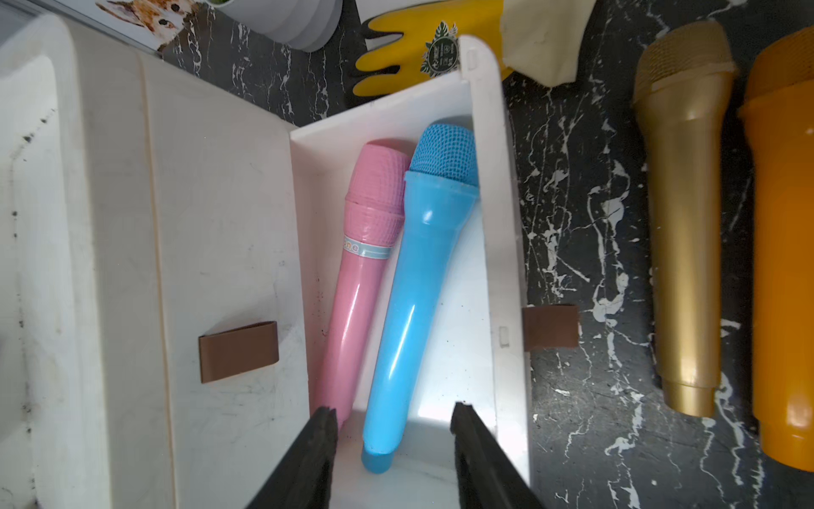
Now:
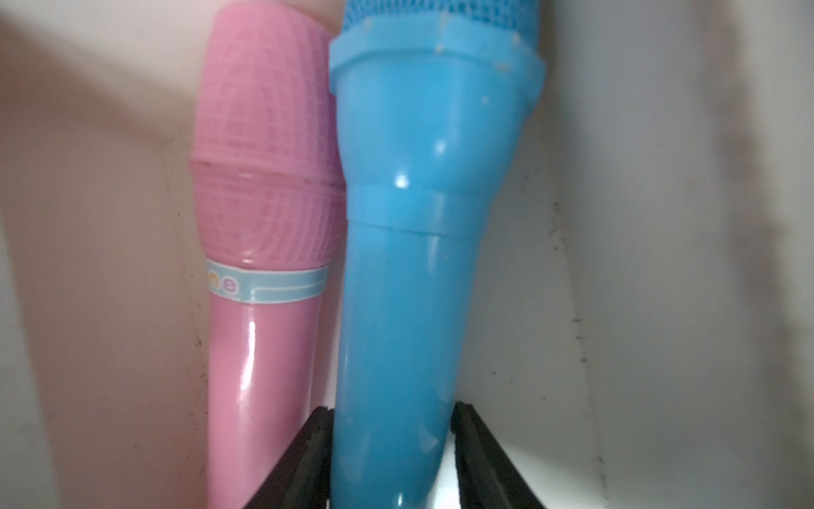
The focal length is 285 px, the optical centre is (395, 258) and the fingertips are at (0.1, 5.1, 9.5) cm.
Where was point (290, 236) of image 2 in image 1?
[380, 233]
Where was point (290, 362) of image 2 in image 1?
[372, 285]
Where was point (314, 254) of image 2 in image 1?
[387, 241]
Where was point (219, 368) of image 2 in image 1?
[346, 280]
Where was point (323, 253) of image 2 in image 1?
[391, 241]
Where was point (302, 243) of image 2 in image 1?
[384, 236]
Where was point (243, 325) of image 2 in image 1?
[357, 264]
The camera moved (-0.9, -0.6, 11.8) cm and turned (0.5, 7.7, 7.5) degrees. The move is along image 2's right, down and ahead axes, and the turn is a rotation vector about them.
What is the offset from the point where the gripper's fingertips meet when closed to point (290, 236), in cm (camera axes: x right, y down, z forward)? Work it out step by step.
Same point in image 1: (380, 233)
Lens distortion: small
Corrected for the turn = (380, 233) rotated by (-0.5, -7.7, -7.5) degrees = (338, 240)
Shift in x = 338 - 290 = 48 px
Pixels from centre = 338 - 395 = -57 px
Depth = (focal length * move right - pixels from centre * move ahead) / shift = (285 * (-0.9) - (-57) * 11.8) / 48 = (-256.5 - (-672.6)) / 48 = 416.1 / 48 = 8.7 cm
Right of the camera = (x - centre x) * depth / focal length = (290 - 395) * 8.7 / 285 = -3.2 cm
Down from the camera = (y - centre y) * depth / focal length = (236 - 258) * 8.7 / 285 = -0.7 cm
From the fingertips = (right, down, depth) - fingertips = (-3.2, -0.7, 8.7) - (0.1, 5.1, 9.5) = (-3.3, -5.8, -0.8) cm
Would the fingertips close on that exact spot? no
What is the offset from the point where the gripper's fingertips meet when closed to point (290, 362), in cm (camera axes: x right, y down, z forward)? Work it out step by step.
Same point in image 1: (372, 285)
Lens distortion: small
Corrected for the turn = (372, 285) rotated by (-0.5, -7.7, -7.5) degrees = (337, 293)
Shift in y = 293 - 362 = -69 px
Pixels from centre = 293 - 258 = 35 px
Depth = (focal length * move down - pixels from centre * move ahead) / shift = (285 * (-0.6) - 35 * 11.8) / (-69) = (-171 - 413) / (-69) = -584 / (-69) = 8.5 cm
Right of the camera: about -3.1 cm
Down from the camera: about 2.9 cm
From the fingertips = (right, down, depth) - fingertips = (-3.1, 2.9, 8.5) - (0.1, 5.1, 9.5) = (-3.2, -2.2, -1.0) cm
Would the fingertips close on that exact spot? no
